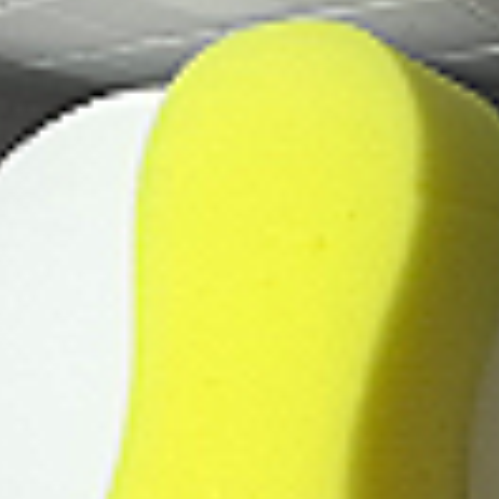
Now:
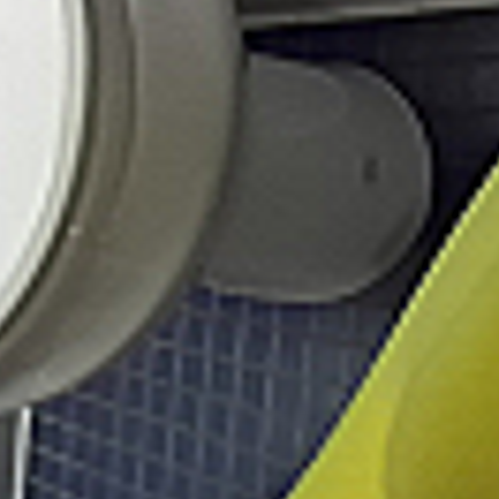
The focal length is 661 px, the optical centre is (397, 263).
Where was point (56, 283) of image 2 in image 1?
out of view
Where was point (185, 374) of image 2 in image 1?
out of view
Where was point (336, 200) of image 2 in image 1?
out of view
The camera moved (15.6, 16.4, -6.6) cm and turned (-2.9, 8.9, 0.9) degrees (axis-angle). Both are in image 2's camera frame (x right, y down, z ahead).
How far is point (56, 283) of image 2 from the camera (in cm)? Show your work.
In image 1: out of view, so can't triangulate
Estimated depth ≈ 29.2 cm
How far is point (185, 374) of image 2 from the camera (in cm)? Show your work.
In image 1: out of view, so can't triangulate
Estimated depth ≈ 87.1 cm
